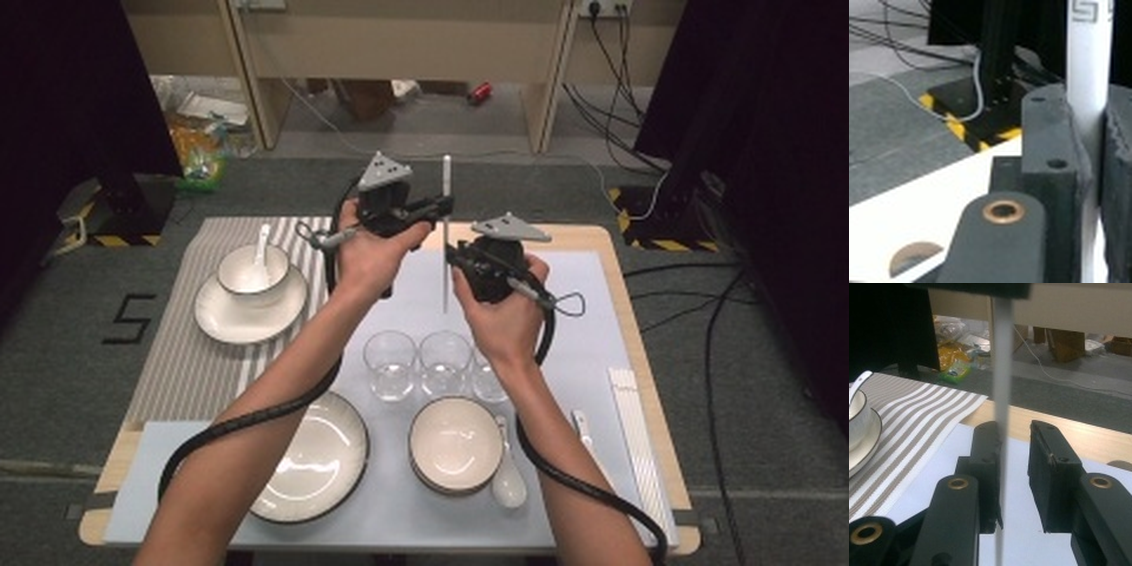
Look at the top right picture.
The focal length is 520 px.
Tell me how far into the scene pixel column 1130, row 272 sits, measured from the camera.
8.3 cm

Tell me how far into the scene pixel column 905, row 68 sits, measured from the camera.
188.1 cm

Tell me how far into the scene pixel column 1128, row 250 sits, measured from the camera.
8.2 cm

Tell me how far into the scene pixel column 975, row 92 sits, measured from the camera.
174.6 cm

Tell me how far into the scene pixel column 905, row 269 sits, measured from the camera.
41.4 cm

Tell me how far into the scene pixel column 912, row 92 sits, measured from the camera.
175.9 cm

